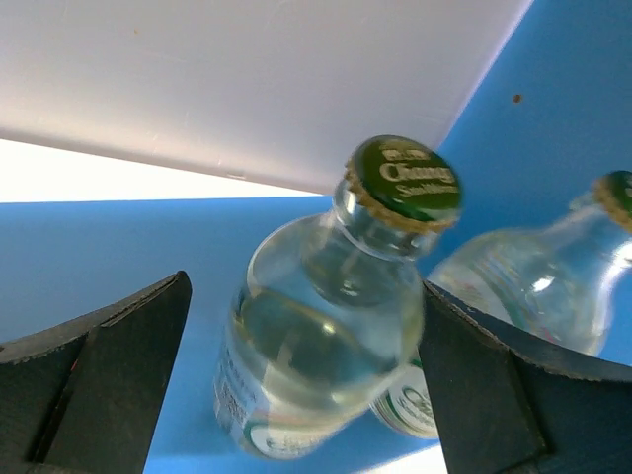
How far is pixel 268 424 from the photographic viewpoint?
0.136 m

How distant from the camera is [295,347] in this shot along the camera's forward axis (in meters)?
0.110

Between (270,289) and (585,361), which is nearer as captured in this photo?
(585,361)

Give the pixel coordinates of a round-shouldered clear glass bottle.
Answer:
(325,336)

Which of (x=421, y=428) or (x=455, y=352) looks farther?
(x=421, y=428)

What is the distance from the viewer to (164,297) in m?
0.125

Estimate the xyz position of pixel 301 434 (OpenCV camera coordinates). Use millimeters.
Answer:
(-5, 69, 136)

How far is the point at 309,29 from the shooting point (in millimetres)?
247

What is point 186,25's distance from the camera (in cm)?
23.7

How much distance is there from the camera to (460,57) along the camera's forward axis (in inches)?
10.74

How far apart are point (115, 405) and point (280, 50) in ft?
0.761

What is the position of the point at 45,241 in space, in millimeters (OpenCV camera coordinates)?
(-157, 1, 224)

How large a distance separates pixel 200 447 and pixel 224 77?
22.5 centimetres

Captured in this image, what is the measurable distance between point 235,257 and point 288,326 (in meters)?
0.152

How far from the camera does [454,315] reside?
0.105m

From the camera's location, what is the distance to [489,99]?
28.1 centimetres

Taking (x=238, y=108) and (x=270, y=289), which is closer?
(x=270, y=289)

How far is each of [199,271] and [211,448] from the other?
10.1 cm
